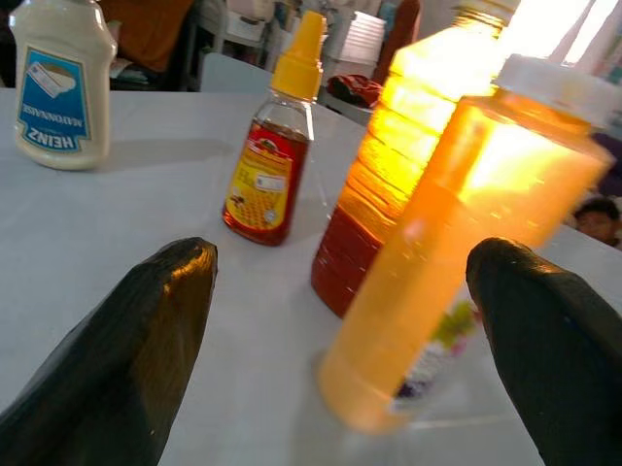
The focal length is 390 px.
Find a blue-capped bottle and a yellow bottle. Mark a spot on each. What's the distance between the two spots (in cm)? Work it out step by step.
Blue-capped bottle: pixel (65, 43), depth ≈ 25.2 cm
Yellow bottle: pixel (517, 157), depth ≈ 13.2 cm
Gap in the image plane ≈ 24.8 cm
Depth gap = 25.2 - 13.2 = 12.0 cm
Distance = √(gap in the image plane² + depth gap²) = √(24.8² + 12.0²) = 27.6 cm
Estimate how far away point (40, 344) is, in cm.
17.2
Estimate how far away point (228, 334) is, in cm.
21.1
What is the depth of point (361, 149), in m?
0.232
